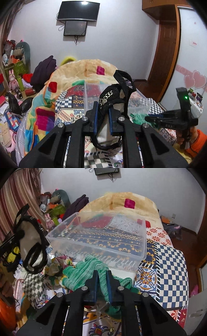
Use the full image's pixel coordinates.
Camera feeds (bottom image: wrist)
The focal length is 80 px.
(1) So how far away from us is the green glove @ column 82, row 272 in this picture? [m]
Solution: ~0.115 m.
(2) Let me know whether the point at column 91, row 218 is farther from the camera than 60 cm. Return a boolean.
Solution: False
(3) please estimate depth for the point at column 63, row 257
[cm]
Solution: ~18.6 cm.
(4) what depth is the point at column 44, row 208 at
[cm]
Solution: ~128.4 cm.
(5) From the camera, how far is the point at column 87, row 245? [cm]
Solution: ~14.6 cm.
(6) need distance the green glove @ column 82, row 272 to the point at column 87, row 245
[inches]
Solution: ~2.1 in.
